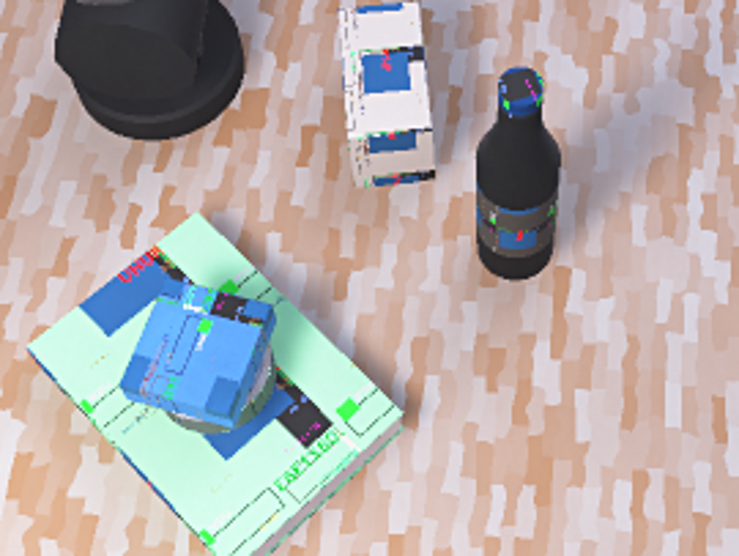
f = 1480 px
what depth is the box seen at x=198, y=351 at 102.9 centimeters
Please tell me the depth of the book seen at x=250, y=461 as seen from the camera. 106.1 centimeters
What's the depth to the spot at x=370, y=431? 106.3 centimeters
